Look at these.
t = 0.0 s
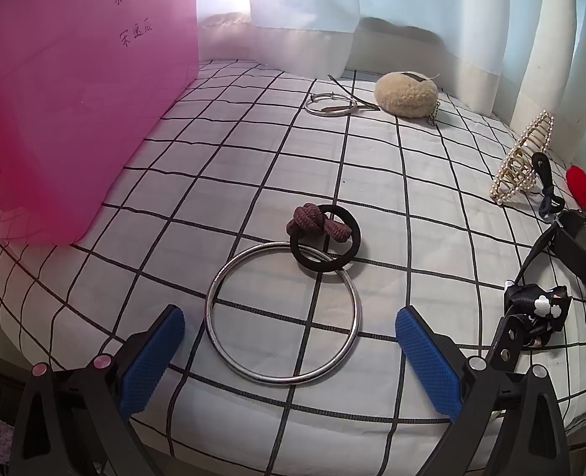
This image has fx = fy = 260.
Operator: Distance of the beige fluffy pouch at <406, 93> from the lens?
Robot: Roughly 20.0 centimeters.
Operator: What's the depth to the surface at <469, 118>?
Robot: Roughly 24.8 centimeters.
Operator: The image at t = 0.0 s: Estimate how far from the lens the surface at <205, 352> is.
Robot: Roughly 10.3 centimeters.
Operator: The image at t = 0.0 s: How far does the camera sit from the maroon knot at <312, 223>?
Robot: Roughly 12.7 centimeters.
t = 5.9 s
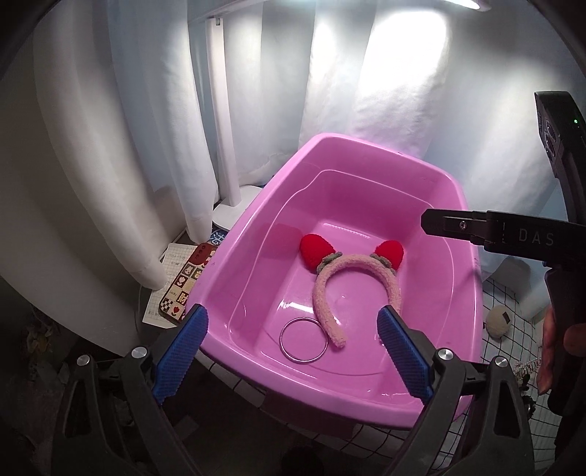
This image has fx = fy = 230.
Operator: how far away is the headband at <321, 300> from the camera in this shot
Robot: Roughly 32.5 centimeters.
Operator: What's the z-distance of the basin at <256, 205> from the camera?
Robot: Roughly 22.2 centimeters.
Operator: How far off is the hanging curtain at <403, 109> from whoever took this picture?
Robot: Roughly 25.0 centimeters.
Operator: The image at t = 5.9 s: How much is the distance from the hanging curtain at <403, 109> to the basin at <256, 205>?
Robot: Roughly 24.9 centimeters.
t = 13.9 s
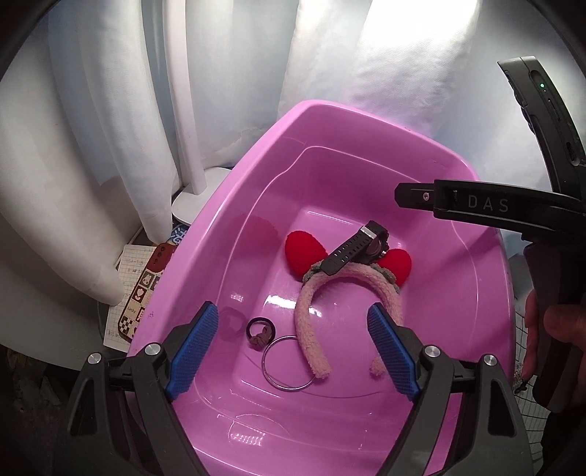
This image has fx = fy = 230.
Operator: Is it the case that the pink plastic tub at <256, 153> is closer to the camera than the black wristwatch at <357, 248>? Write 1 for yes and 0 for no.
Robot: 1
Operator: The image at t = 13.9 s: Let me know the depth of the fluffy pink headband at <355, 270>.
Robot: Roughly 29.0 centimeters.
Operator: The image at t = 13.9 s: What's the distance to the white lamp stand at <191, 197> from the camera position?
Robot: Roughly 35.1 centimeters.
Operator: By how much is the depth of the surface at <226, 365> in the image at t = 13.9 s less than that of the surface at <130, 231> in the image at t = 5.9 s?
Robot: 4.7 centimeters.
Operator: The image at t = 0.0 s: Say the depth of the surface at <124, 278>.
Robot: Roughly 12.1 centimeters.
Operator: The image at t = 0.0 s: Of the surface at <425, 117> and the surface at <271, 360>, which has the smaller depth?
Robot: The surface at <271, 360>.
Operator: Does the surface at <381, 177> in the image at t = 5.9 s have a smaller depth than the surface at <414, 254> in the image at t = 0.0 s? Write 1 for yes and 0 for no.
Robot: 0
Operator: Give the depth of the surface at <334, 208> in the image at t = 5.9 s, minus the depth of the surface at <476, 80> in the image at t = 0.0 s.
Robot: 20.2 centimeters.
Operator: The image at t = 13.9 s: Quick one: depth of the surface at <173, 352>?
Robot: Roughly 7.2 centimeters.
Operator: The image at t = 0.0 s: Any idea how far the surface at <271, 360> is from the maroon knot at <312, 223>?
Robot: Roughly 6.7 centimeters.
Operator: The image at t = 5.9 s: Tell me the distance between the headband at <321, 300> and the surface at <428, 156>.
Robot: Roughly 31.7 centimeters.
